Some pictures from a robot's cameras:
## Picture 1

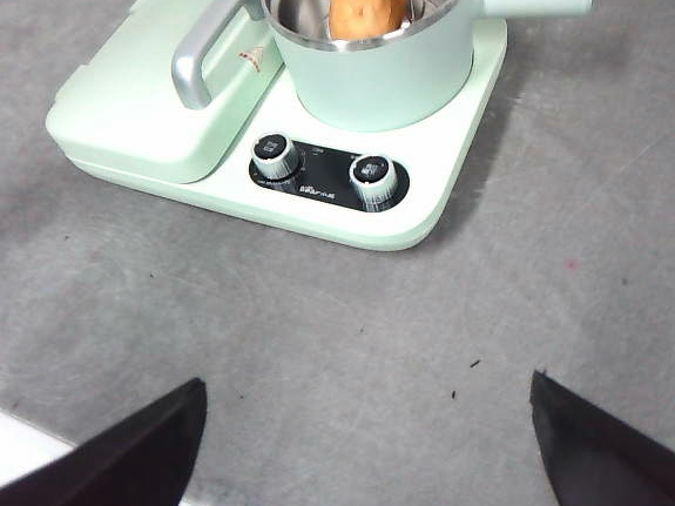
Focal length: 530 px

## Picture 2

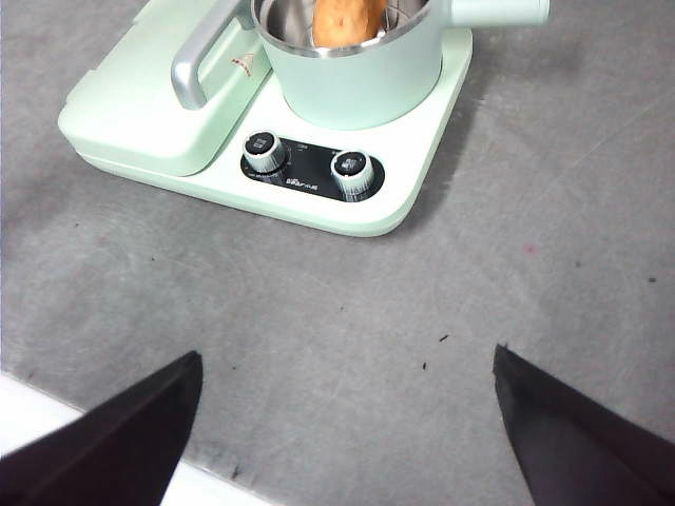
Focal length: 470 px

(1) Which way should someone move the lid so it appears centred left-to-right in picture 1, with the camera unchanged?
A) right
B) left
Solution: A)
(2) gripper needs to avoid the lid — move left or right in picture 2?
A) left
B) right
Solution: B)
